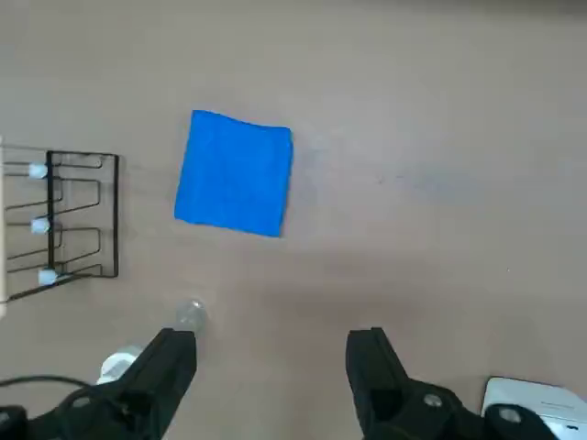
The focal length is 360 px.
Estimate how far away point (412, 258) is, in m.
0.613
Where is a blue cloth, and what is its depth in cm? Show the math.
Location: (237, 162)
Edge pixels: (182, 164), (287, 184)
Size in pixels = √((287 - 182)² + (184 - 164)²) = 107 px
True size ≈ 17.8 cm
Distance from the camera = focal length · true size / size in pixels = 360 · 17.8 / 107 = 59.9 cm
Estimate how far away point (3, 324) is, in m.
0.692
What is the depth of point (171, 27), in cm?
61.1
